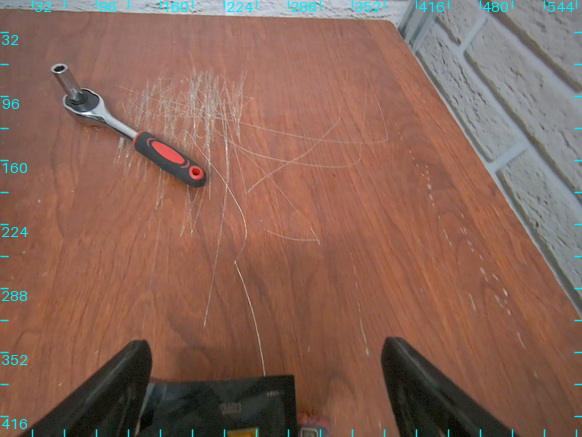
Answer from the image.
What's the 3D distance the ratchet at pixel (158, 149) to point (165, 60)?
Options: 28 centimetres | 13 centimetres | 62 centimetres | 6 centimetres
13 centimetres

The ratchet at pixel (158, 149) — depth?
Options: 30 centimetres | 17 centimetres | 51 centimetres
17 centimetres

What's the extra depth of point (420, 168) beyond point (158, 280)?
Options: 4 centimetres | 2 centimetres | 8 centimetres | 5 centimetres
8 centimetres

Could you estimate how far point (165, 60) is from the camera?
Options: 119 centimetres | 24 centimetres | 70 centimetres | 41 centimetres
24 centimetres

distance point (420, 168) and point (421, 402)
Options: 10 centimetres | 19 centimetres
19 centimetres

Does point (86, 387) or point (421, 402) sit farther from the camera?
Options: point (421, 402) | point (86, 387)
point (421, 402)

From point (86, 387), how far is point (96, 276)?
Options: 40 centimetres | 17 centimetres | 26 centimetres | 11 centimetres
11 centimetres

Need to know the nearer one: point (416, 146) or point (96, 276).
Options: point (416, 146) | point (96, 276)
point (96, 276)

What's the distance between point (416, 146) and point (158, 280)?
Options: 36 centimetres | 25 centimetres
25 centimetres

